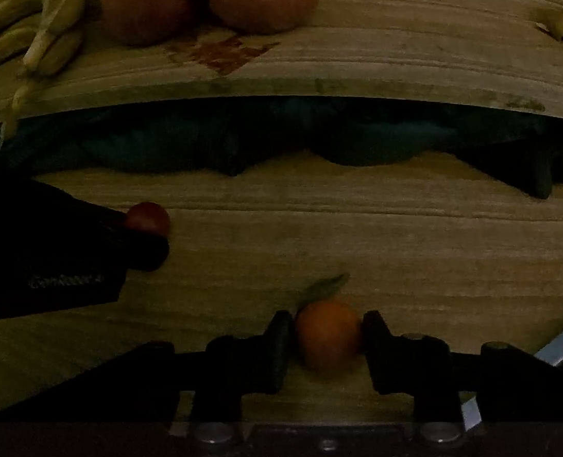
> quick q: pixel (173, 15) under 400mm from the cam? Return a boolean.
true
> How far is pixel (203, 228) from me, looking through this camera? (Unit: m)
The camera is 0.210m from pixel (203, 228).
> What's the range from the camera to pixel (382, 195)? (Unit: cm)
Estimated at 21.1cm.
